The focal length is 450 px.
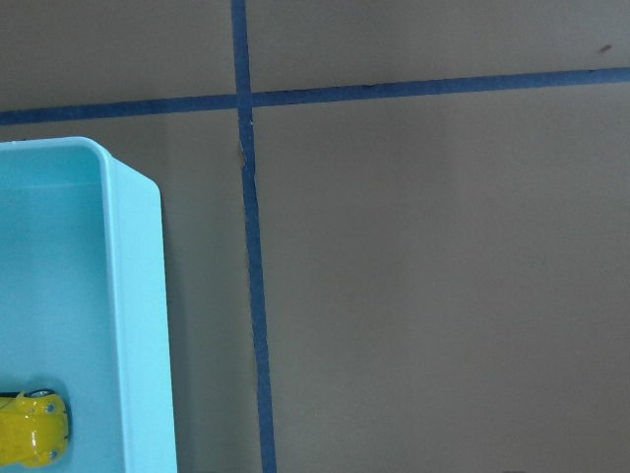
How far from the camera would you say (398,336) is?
327 millimetres

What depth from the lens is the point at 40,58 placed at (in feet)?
1.070

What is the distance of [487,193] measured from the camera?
1.067 ft

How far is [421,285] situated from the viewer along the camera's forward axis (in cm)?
32.6

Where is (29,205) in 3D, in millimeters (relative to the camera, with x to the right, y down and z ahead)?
(-204, -21, 323)

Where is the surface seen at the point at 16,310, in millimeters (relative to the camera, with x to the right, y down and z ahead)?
(-214, 54, 324)

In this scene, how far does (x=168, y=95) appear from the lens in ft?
1.069

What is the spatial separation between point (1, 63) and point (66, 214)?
4.72 inches

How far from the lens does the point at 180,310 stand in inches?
12.87

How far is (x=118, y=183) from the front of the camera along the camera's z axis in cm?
23.7

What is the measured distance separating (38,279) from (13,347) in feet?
0.172

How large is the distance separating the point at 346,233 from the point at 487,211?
0.102 m

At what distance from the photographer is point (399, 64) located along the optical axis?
0.325 m

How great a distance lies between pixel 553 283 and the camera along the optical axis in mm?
326

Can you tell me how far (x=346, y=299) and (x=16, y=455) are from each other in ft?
0.794

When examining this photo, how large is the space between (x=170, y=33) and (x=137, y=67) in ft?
0.111

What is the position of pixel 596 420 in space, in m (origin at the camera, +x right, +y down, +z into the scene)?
(0.201, 0.133, 0.326)

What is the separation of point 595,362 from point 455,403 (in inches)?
4.12
